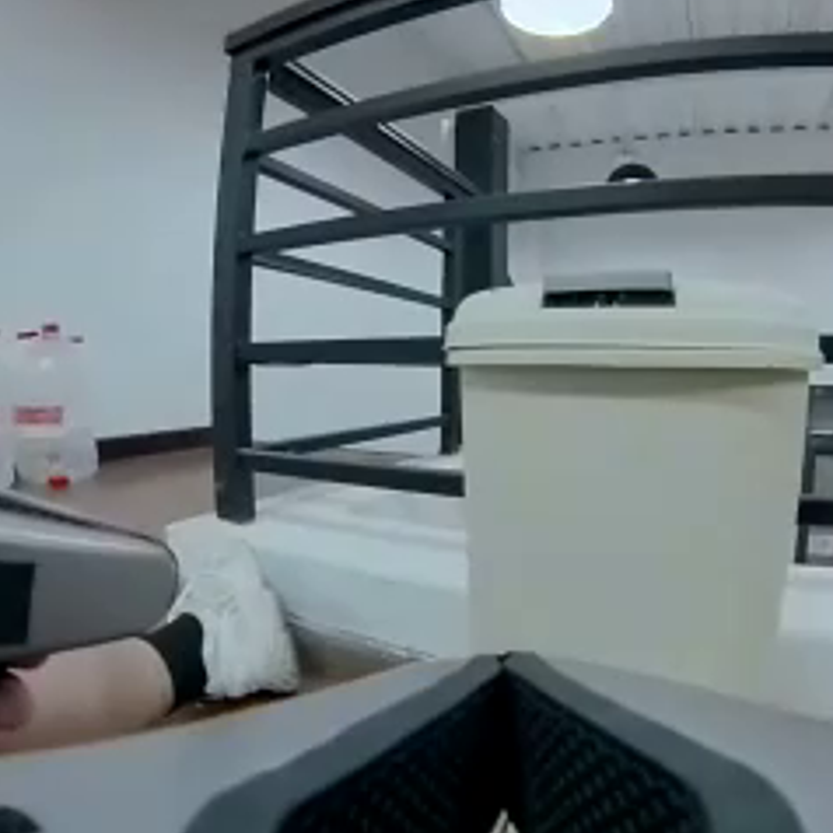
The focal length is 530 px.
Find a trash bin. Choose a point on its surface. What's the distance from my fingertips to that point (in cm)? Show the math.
Where the fingertips would meet: pixel (464, 653), depth ≈ 10.7 cm
Trash bin: pixel (628, 404), depth ≈ 25.2 cm
Ahead = object depth − fingertip depth = 25.2 − 10.7 = 14.5 cm
Right of the fingertips ≈ 7.0 cm
Down from the fingertips ≈ -5.3 cm
Distance = √(ahead² + right² + down²) = √(14.5² + 7.0² + (-5.3)²) = 17.0 cm
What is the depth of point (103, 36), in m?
1.597
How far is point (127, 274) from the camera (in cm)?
182.8
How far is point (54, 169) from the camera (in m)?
1.505
